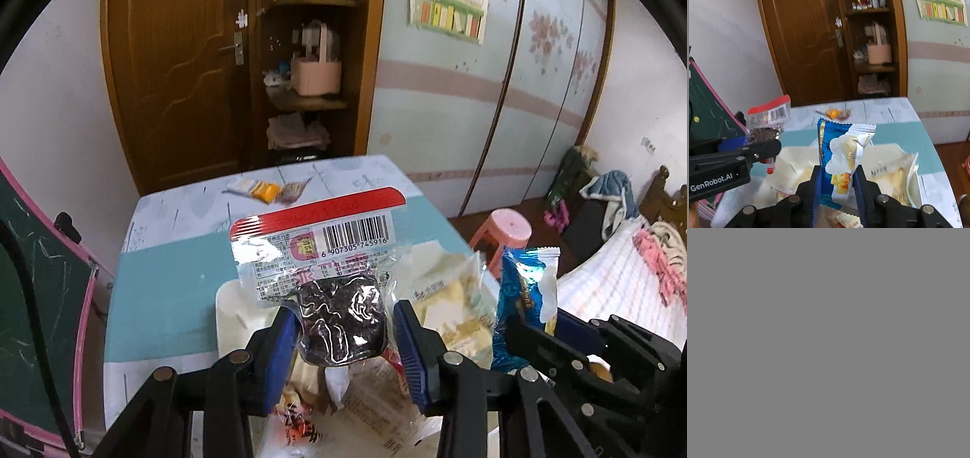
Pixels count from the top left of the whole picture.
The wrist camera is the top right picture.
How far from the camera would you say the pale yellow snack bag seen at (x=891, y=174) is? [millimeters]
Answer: 257 millimeters
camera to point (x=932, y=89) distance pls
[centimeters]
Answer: 90.5 centimeters
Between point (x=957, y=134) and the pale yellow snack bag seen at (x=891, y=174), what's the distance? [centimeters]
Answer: 133.4 centimeters
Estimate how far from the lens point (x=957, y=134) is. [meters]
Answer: 1.045 meters
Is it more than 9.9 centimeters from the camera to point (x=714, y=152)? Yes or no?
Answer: yes
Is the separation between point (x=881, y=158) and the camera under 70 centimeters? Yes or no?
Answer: yes
